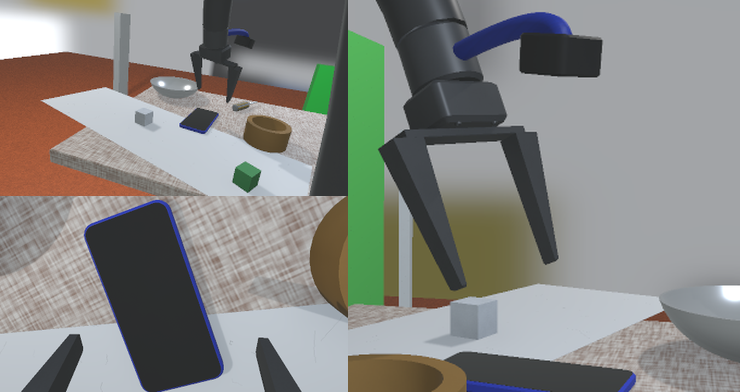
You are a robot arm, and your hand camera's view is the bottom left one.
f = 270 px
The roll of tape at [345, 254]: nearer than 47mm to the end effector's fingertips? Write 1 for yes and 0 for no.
0
